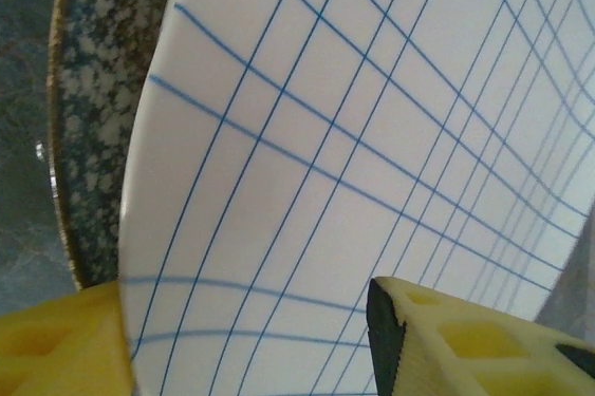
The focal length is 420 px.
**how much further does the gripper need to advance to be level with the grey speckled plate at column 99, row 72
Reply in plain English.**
For the fingertips to be even with the grey speckled plate at column 99, row 72, the arm must advance 1.3cm.

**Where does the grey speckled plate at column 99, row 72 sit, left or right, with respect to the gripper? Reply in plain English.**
To reach the grey speckled plate at column 99, row 72, the hand has to go left.

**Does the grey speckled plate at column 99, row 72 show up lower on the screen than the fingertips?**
No.

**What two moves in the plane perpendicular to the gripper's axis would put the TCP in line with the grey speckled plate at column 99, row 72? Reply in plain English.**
The in-plane displacement from the gripper axis to the grey speckled plate at column 99, row 72 amounts to 3.2cm to the left and 4.9cm up.

